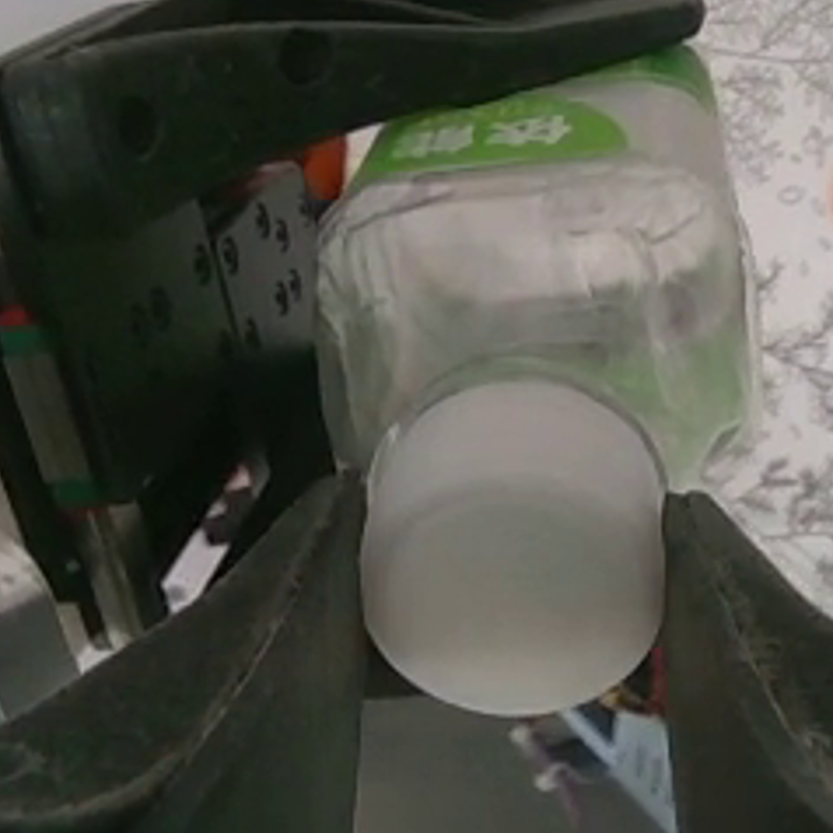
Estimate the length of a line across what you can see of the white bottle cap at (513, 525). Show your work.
Real size ~ 3.5 cm
Edges: (508, 716), (518, 380)
Size in the image = sqrt((518 - 508)**2 + (716 - 380)**2) = 336 px
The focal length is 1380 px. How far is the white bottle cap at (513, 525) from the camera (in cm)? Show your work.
Distance = focal length * real size / size in the image = 1380 * 3.5 / 336 = 14.4 cm
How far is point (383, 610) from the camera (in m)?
0.140
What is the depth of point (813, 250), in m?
0.441
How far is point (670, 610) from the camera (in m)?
0.133
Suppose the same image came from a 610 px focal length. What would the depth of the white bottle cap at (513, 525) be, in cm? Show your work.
Distance = focal length * real size / size in the image = 610 * 3.5 / 336 = 6.4 cm
